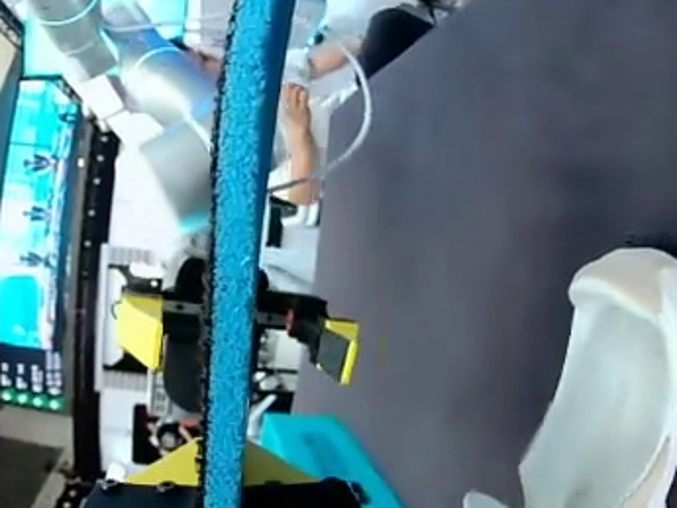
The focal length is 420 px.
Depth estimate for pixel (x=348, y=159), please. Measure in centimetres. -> About 87.0 cm.
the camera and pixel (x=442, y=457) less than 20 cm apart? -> No.
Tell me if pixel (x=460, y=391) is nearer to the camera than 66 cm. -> Yes.
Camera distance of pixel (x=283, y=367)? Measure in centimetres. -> About 245.5 cm.
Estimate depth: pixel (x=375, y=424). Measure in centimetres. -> About 59.7 cm.
